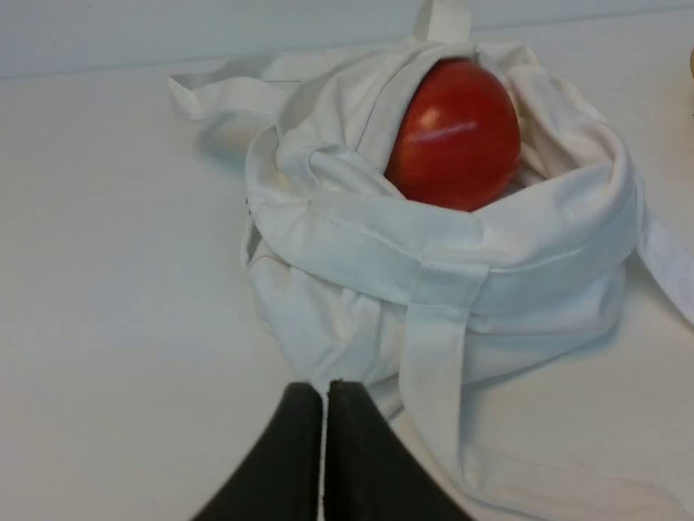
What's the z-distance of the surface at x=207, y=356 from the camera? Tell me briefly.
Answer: 30.9cm.
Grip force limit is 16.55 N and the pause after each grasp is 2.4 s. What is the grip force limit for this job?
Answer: The grip force limit is 16.55 N.
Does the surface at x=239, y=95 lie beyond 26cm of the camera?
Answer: yes
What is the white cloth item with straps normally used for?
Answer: It is normally used for carrying things such as shopping.
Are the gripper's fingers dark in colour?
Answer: Yes, the gripper's fingers are black.
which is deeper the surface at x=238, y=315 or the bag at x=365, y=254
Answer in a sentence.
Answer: That's the surface at x=238, y=315.
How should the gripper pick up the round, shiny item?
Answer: Gently, without squeezing too hard.
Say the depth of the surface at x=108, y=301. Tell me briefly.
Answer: Around 33.9cm.
